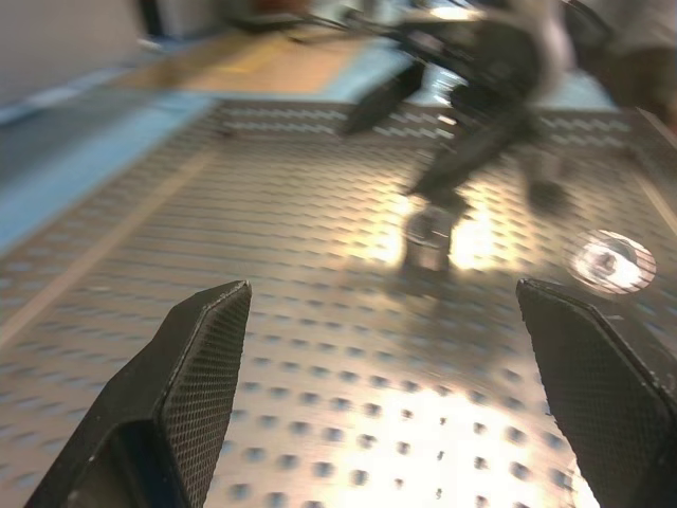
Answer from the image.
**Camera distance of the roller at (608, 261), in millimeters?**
About 244 mm.

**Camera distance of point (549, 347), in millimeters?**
About 88 mm.

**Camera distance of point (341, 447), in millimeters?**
About 172 mm.

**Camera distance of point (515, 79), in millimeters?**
About 221 mm.

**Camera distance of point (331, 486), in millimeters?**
About 160 mm.

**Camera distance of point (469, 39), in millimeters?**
About 221 mm.

